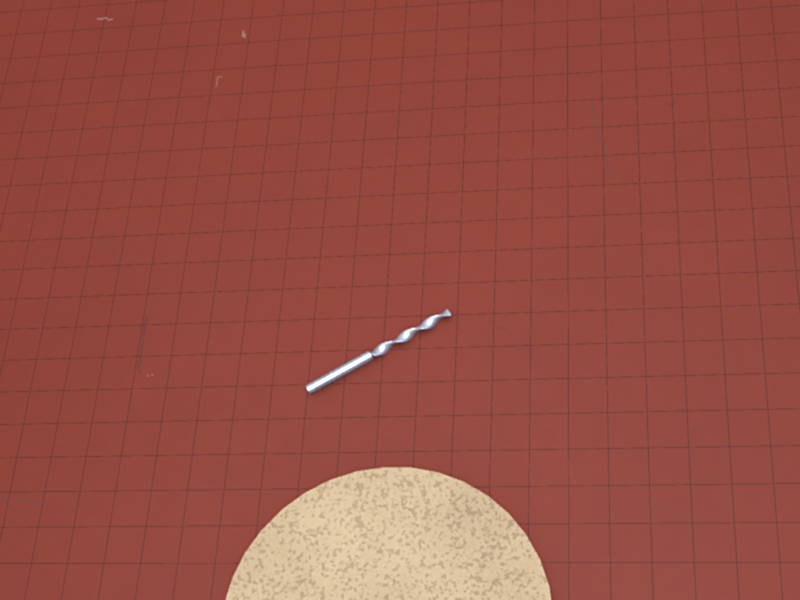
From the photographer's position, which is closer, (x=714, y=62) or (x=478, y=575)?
(x=478, y=575)

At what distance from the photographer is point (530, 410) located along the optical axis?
0.44 meters

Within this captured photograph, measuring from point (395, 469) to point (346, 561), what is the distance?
0.105 ft

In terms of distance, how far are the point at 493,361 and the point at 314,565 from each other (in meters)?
0.09

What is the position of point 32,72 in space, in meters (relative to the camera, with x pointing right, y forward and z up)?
(-0.141, 0.540, 0.087)

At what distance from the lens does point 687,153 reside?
1.549 feet

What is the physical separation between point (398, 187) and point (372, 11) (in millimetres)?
81

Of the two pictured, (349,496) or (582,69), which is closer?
(349,496)

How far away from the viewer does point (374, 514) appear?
0.42m

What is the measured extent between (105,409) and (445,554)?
4.96 inches

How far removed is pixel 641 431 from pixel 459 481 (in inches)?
2.25

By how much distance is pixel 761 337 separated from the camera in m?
0.43

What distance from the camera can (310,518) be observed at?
0.43 meters

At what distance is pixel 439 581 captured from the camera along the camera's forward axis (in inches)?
16.15

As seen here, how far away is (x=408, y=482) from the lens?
427 mm

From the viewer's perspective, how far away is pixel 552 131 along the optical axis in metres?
0.49

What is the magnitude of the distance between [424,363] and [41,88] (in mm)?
195

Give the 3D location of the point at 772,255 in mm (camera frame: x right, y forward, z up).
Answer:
(118, 448, 14)

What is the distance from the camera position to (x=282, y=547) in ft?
1.39

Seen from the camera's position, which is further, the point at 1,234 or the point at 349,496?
the point at 1,234

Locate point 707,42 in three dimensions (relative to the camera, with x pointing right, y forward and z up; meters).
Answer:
(0.108, 0.493, 0.090)
